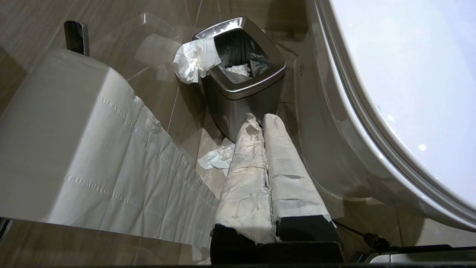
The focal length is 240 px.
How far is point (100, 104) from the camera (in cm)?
15.3
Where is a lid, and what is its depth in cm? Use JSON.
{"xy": [407, 45], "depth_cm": 36.5}
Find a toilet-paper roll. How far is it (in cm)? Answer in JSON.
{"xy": [98, 173], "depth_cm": 15.5}
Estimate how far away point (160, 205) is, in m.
0.241
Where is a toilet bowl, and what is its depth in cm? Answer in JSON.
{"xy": [385, 62], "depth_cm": 35.2}
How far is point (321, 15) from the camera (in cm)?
44.5
